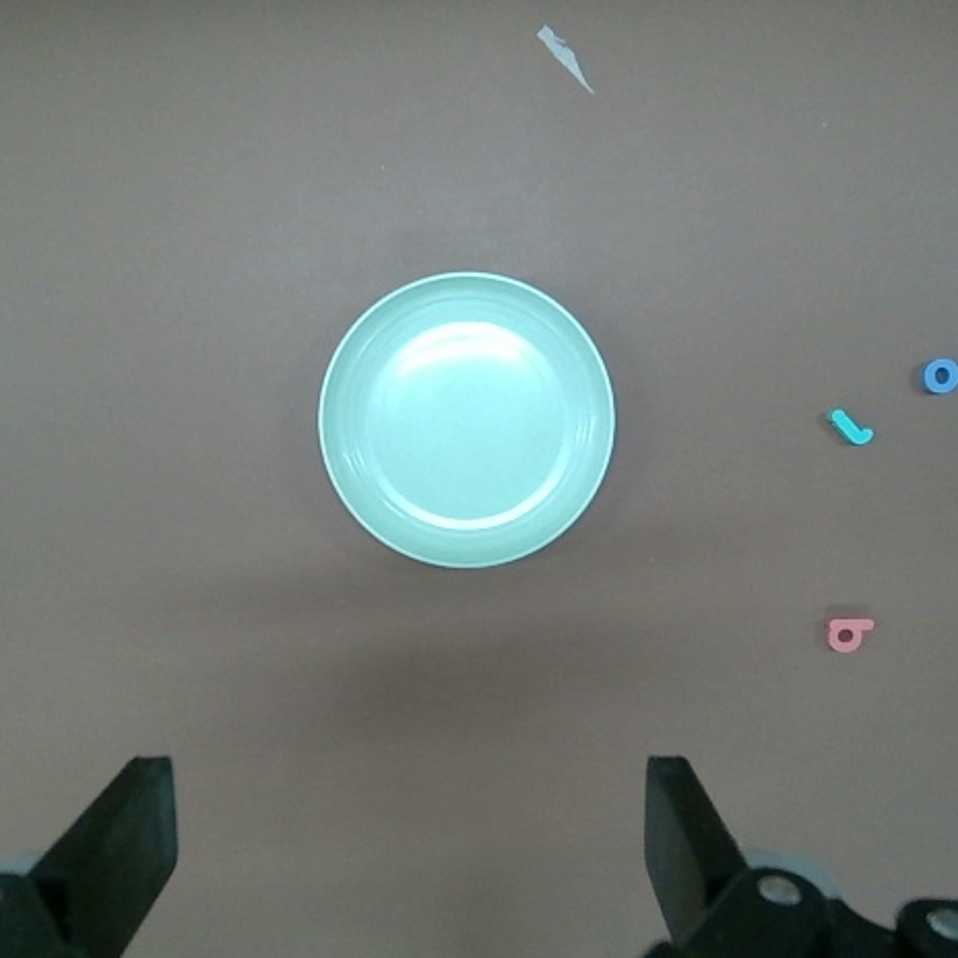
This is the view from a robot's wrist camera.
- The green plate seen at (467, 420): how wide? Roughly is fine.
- 20 cm
